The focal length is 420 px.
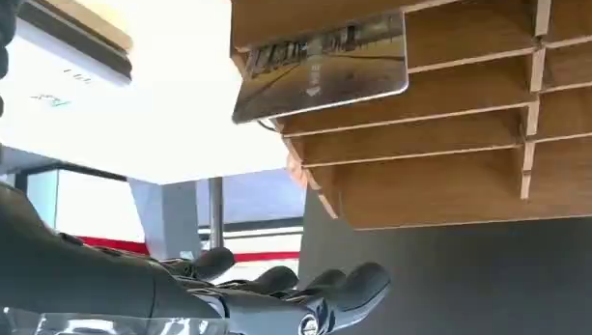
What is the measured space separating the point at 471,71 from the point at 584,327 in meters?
0.188

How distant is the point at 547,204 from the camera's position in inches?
8.67

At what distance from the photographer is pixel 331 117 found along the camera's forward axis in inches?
7.50

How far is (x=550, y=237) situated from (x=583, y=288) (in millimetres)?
35

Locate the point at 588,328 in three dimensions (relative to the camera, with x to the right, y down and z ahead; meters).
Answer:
(0.176, 0.097, 0.252)

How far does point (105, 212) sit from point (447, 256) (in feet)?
12.508

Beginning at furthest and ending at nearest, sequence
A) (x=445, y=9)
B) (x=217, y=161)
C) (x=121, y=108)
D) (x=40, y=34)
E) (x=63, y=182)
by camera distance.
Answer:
1. (x=63, y=182)
2. (x=217, y=161)
3. (x=121, y=108)
4. (x=40, y=34)
5. (x=445, y=9)

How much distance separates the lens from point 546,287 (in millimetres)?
268

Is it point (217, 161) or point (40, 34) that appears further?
point (217, 161)

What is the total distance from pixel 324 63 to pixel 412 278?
215mm

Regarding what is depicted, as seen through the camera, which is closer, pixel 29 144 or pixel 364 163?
pixel 364 163

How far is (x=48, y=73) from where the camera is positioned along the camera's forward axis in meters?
0.280

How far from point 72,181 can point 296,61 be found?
3.807m

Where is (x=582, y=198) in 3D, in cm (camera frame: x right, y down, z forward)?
(14.6, 1.6, 21.5)

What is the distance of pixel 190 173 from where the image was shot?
28.29 inches

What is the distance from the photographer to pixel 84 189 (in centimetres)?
352.4

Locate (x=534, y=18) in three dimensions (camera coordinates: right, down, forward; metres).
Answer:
(0.078, -0.049, 0.139)

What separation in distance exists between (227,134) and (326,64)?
405mm

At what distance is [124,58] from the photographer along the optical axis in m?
0.310

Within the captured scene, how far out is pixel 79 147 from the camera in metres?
0.538

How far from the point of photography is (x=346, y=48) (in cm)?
13.6

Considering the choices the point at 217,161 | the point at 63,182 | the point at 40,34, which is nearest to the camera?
the point at 40,34

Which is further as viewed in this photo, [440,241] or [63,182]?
[63,182]
